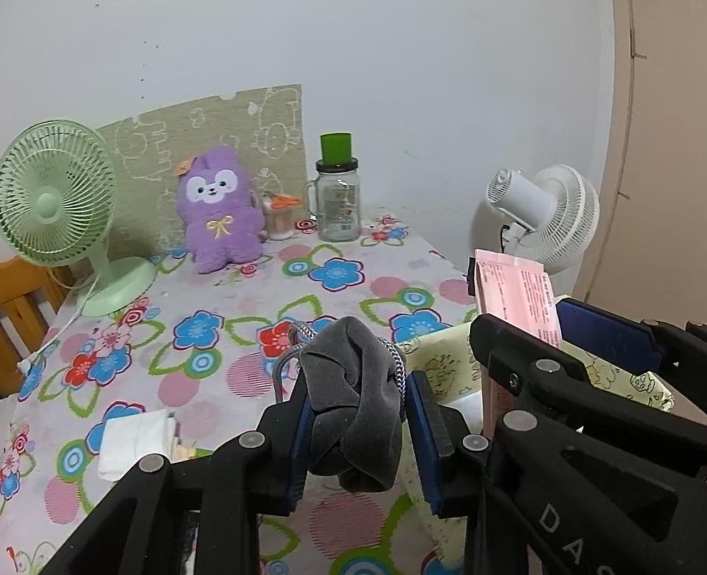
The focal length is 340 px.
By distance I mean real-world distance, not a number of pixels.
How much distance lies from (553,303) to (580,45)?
1.11 meters

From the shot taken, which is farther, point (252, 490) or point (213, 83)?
point (213, 83)

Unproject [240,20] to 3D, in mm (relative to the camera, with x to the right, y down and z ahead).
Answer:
(-209, -487, 447)

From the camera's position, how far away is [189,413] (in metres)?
0.30

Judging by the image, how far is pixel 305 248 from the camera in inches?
23.15

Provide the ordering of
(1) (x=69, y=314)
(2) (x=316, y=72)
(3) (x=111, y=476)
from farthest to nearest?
(2) (x=316, y=72), (1) (x=69, y=314), (3) (x=111, y=476)

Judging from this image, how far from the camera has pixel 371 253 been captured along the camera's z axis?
56.1 centimetres

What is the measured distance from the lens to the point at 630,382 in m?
0.20

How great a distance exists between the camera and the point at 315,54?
53.4 cm

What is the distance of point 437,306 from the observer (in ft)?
1.43

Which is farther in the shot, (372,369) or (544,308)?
(544,308)

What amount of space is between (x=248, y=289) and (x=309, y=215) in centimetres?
27.0

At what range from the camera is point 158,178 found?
1.803 ft

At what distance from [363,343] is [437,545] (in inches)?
6.93

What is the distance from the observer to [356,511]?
22.2 centimetres

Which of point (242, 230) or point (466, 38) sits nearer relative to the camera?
point (242, 230)

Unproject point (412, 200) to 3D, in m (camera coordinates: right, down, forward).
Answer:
(0.140, -0.207, 0.778)

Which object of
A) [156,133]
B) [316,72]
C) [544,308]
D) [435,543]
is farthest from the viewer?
[316,72]

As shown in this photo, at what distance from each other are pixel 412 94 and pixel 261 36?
13.42 inches

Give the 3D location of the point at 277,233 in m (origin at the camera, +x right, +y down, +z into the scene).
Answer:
(-0.142, -0.102, 0.618)

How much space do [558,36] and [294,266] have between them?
3.213 ft

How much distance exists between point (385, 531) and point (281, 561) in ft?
0.27

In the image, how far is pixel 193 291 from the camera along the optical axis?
0.49 m
